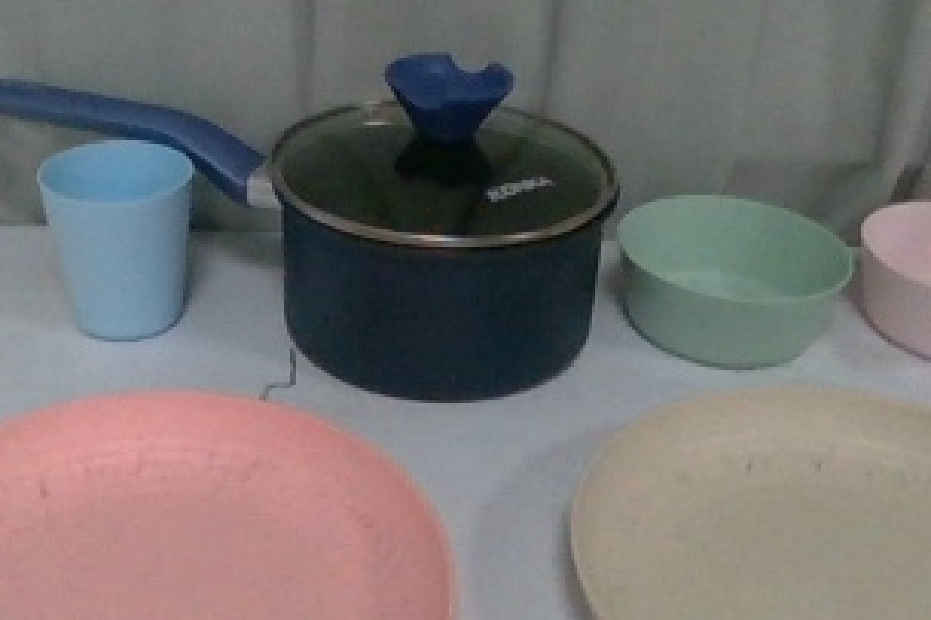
### Tell me how long the blue cup is, end to end.
A: 21 centimeters
B: 10 centimeters
C: 45 centimeters
D: 93 centimeters
B

### Jaw opening for the blue cup?
A: 7 centimeters
B: 11 centimeters
A

### In this picture, how far from the camera is the pot?
A: 88 centimeters
B: 58 centimeters
C: 133 centimeters
B

